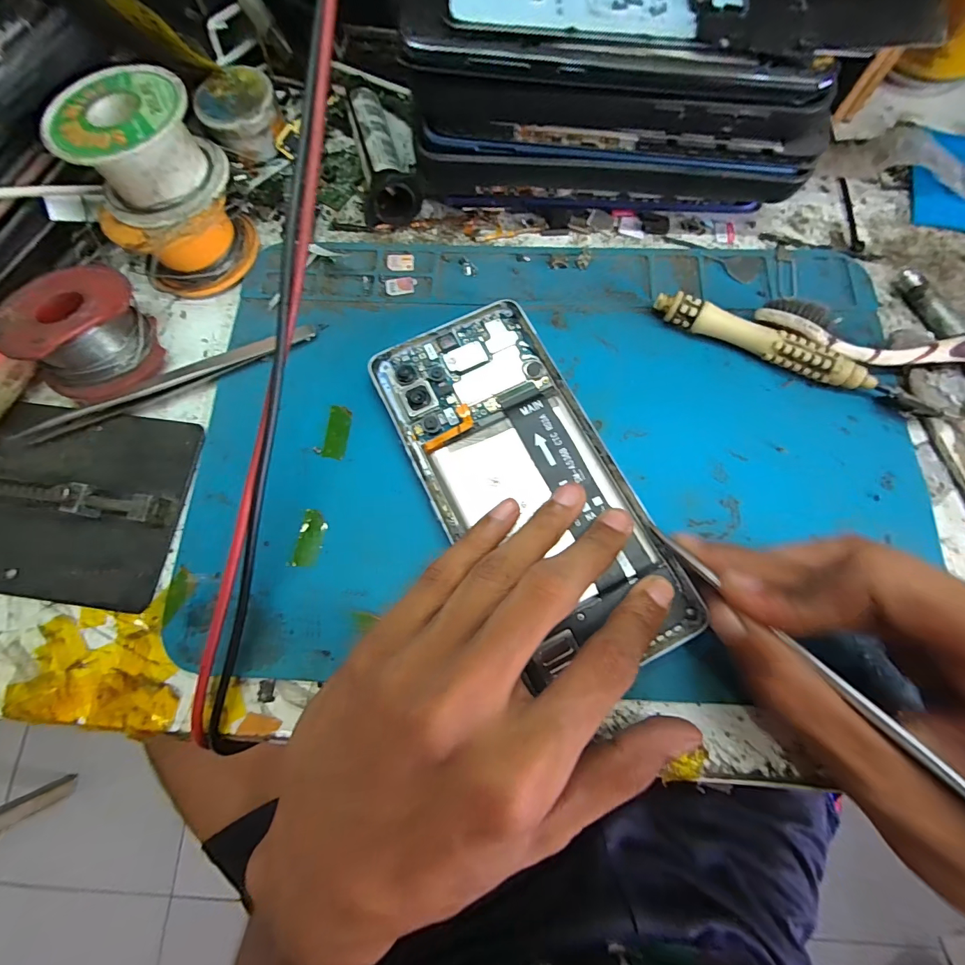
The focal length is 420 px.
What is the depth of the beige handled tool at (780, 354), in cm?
18.2
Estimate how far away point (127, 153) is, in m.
0.15
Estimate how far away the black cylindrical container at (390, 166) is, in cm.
21.0
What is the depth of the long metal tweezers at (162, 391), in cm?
18.7
